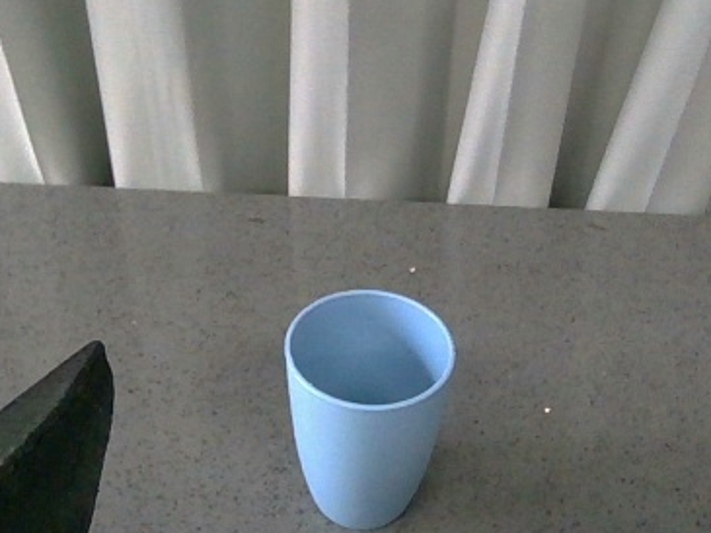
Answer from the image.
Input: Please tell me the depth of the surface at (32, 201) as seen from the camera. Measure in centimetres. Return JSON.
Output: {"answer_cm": 65.3}
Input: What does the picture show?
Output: An empty light blue cup stands on a speckled grey surface in front of a pale curtain, with a dark object at the left edge that is probably part of the gripper.
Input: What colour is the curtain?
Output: Off-white or light grey
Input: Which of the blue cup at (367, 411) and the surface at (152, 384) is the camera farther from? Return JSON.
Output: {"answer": "surface at (152, 384)"}
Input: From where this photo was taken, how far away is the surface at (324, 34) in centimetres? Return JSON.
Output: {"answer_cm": 56.4}
